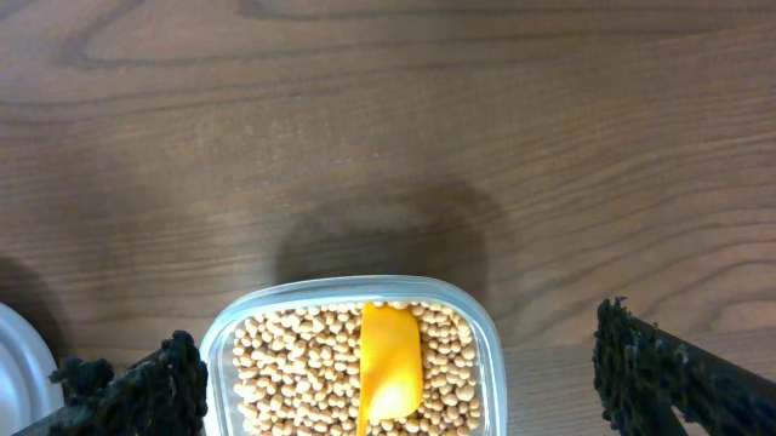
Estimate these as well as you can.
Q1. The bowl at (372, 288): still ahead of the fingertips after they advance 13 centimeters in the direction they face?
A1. no

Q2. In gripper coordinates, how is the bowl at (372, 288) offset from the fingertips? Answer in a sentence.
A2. Using the gripper's own axes, the move from the fingertips to the bowl at (372, 288) is 7 millimeters left, 50 millimeters down and 101 millimeters forward.

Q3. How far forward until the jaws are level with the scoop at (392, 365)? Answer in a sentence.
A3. To be level with the scoop at (392, 365), the gripper must still advance 83 millimeters.

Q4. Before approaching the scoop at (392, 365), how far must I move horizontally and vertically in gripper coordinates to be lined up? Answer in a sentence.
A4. The alignment correction needed for the scoop at (392, 365) in the gripper frame is 4 millimeters right and 85 millimeters down.

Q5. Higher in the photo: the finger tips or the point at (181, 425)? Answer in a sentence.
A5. In the photo, the finger tips appear higher than the point at (181, 425).

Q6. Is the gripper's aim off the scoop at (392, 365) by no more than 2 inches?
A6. no

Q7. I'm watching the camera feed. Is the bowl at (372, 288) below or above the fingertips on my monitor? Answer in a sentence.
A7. In the photo, the bowl at (372, 288) is above the fingertips.

